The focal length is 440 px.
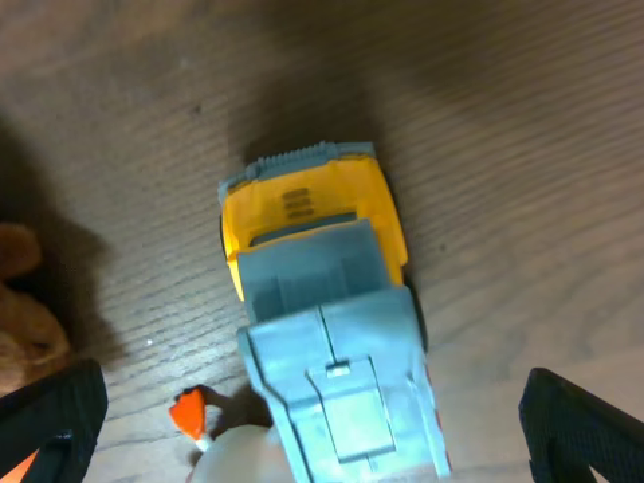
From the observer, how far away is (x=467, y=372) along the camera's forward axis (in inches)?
7.67

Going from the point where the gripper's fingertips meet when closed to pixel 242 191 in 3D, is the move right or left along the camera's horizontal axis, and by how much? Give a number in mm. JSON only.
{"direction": "left", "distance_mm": 23}

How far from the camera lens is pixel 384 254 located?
0.422ft

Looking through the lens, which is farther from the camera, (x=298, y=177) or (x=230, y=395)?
(x=230, y=395)

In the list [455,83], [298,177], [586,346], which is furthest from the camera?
[586,346]

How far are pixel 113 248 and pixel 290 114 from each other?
0.093 m

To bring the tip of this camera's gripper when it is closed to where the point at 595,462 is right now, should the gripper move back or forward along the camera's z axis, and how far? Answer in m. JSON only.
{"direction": "back", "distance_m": 0.022}

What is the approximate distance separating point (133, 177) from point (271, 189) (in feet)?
0.245

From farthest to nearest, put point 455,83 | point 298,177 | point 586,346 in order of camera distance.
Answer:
point 586,346, point 455,83, point 298,177

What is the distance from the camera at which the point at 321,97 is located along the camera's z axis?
0.554 ft

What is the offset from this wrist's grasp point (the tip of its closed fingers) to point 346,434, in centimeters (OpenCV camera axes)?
(1.0, 2.2, 3.2)

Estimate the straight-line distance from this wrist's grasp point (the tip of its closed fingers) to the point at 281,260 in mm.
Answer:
36

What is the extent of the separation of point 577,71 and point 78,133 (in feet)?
0.645

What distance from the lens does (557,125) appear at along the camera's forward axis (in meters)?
0.172

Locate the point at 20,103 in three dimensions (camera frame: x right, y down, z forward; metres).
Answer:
(-0.119, -0.055, 0.167)

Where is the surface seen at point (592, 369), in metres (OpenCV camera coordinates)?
(0.120, 0.057, 0.195)

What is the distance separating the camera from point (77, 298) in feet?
0.609

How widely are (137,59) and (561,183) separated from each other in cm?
17.4

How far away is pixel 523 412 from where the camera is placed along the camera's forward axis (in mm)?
96

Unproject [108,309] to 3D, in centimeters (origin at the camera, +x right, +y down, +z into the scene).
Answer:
(-9.4, 3.0, 18.7)

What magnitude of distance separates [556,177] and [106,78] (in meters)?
0.182

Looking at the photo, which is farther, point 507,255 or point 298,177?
point 507,255

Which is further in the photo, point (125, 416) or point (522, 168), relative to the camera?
point (125, 416)

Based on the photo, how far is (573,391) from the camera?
0.080 meters

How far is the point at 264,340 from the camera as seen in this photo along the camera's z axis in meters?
0.108

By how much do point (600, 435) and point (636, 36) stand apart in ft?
0.529

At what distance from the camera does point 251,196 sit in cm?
13.5
